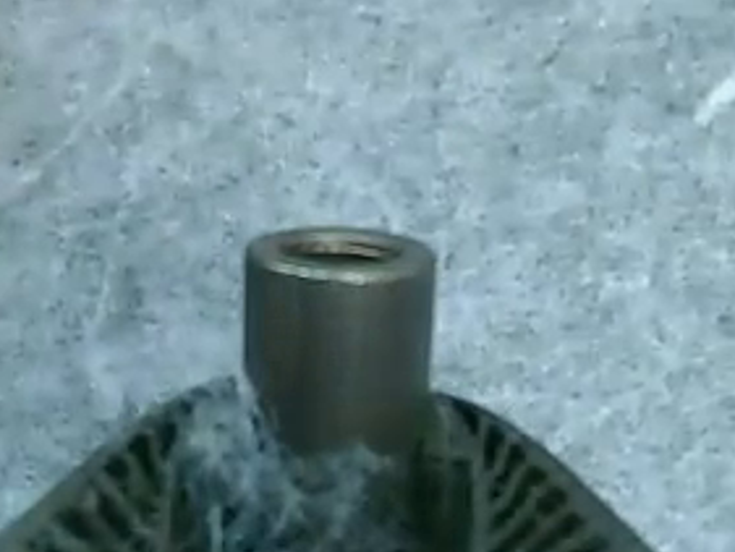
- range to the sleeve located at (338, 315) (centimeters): 10.6
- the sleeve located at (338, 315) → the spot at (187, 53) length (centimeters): 10.0
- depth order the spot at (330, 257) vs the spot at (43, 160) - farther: spot at (43, 160)
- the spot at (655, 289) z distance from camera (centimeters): 17.2
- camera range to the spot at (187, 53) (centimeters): 19.3
